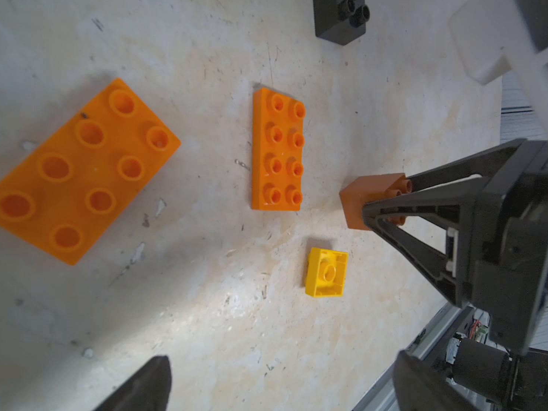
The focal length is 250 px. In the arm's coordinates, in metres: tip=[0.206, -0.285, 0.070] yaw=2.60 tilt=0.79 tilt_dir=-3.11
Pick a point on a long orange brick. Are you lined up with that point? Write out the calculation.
Long orange brick: pixel (276, 151)
Where the gripper would land if lowered vertically: (212, 314)
Gap right in the image ≈ 0.036 m
Gap up in the image ≈ 0.086 m
Image right, in the arm's axes = (cos(yaw), sin(yaw)) = (cos(2.60), sin(2.60)) = (-0.857, 0.516)
Image up, in the arm's axes = (-sin(yaw), cos(yaw)) = (-0.516, -0.857)
Move = gap right × image right + gap up × image up = 0.036 × (-0.857, 0.516) + 0.086 × (-0.516, -0.857) = (-0.075, -0.055) m
Target = tip + move = (0.206, -0.285) + (-0.075, -0.055) = (0.131, -0.340) m
Distance to move = √((-0.075)² + (-0.055)²) = 0.093 m
Lined up (within 0.02 m)? 0.093 ≥ 0.02, so no
